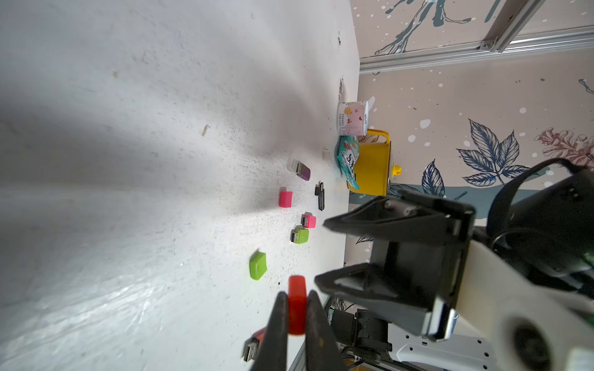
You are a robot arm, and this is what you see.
how far away is the point at x=402, y=98 from the red cap @ x=296, y=305
Measure in centimeters. Leave out the unit.
=> 85.0
how far away is the point at x=331, y=225 from the point at x=526, y=42
Measure in centimeters. Leave out the unit.
=> 90.4
how far away is the point at x=187, y=46 from the point at x=165, y=295
Measure in centimeters. Leave out the unit.
=> 13.4
how far away is the point at x=71, y=290 from the point at x=225, y=348
Measure in centimeters. Leave out the unit.
=> 13.0
